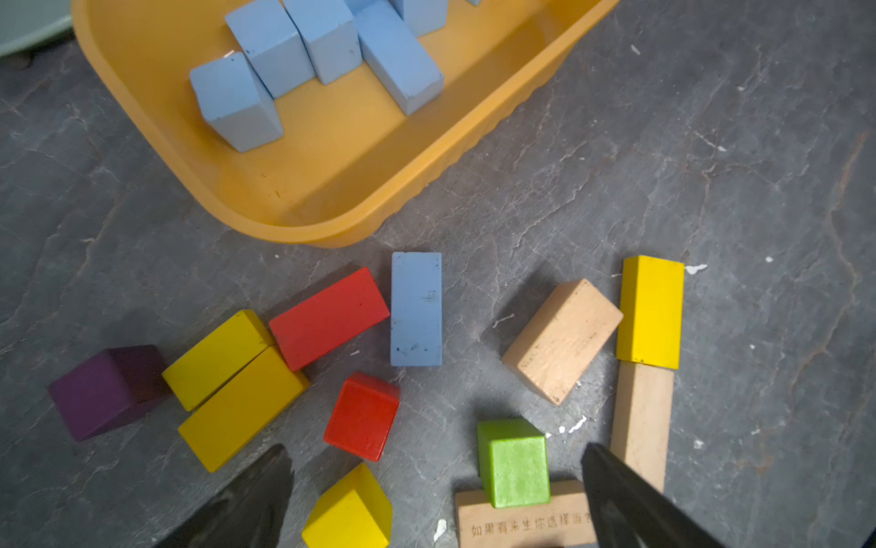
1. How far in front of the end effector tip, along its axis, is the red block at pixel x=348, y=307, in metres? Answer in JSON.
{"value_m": 0.081}
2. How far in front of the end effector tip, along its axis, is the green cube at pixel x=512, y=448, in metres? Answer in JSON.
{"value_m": 0.037}
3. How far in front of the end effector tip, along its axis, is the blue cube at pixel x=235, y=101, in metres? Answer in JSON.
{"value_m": 0.118}
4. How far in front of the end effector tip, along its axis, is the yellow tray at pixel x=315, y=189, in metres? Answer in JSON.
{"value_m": 0.127}
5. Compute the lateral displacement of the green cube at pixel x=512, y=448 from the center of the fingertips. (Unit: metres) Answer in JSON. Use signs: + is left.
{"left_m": -0.038}
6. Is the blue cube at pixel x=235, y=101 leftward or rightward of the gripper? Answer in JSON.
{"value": "left"}
